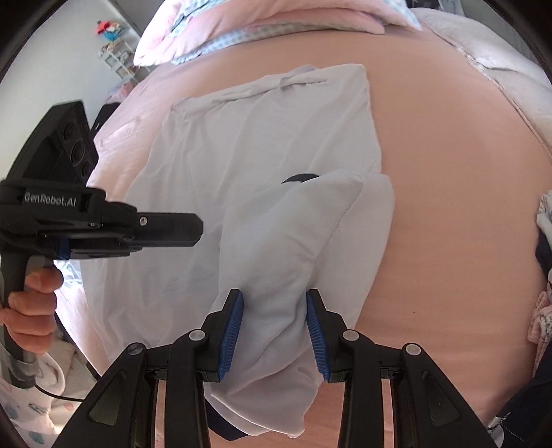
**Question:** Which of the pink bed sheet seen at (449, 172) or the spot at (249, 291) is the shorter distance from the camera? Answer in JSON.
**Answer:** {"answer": "spot at (249, 291)"}

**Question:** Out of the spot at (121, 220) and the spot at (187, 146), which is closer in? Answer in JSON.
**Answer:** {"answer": "spot at (121, 220)"}

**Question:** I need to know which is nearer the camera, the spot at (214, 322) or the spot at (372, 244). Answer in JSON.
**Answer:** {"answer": "spot at (214, 322)"}

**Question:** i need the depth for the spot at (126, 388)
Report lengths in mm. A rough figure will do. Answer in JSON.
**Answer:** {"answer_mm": 43}

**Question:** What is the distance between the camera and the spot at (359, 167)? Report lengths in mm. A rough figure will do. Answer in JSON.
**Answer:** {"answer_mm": 166}

